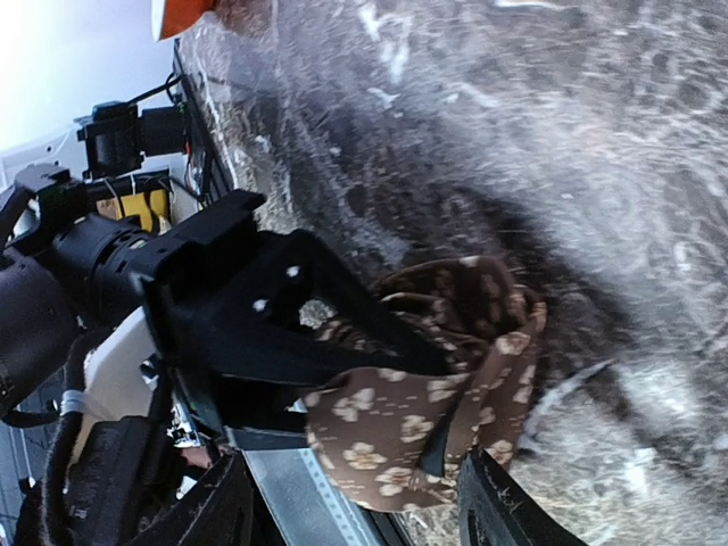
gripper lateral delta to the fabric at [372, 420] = Right by 0.5 cm
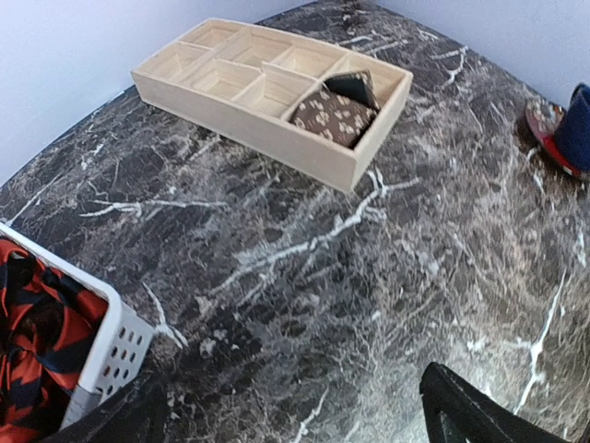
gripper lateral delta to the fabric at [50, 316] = Left by 18.6 cm
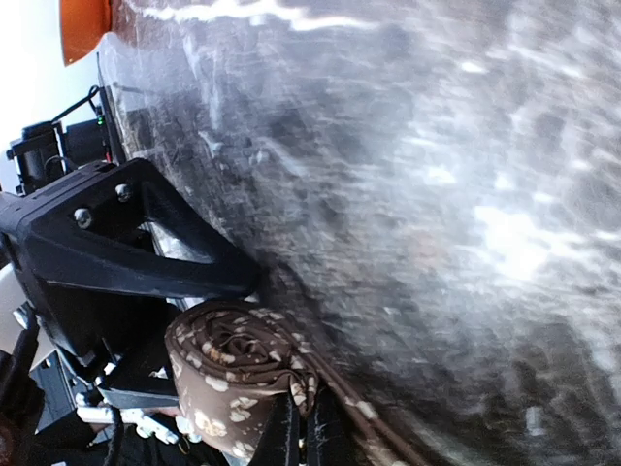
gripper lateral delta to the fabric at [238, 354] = Left by 1.9 cm
